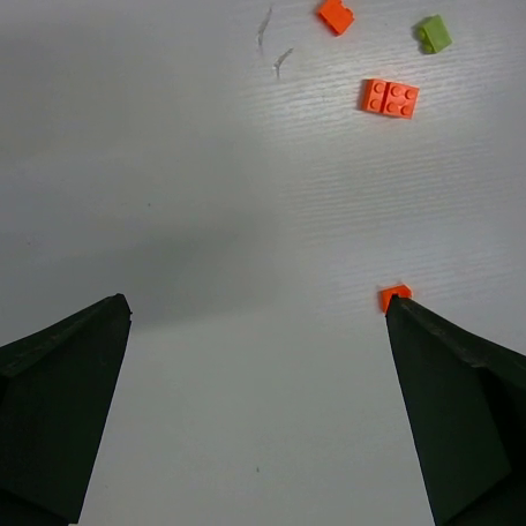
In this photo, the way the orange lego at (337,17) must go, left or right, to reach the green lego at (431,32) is right.
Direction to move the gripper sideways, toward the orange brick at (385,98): right.
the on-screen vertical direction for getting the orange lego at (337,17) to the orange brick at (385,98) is down
